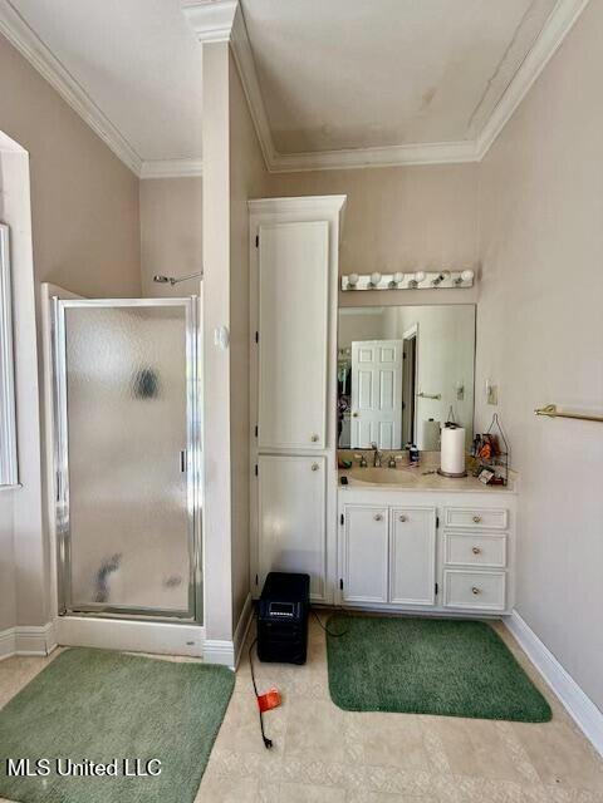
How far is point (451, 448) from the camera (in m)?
2.230
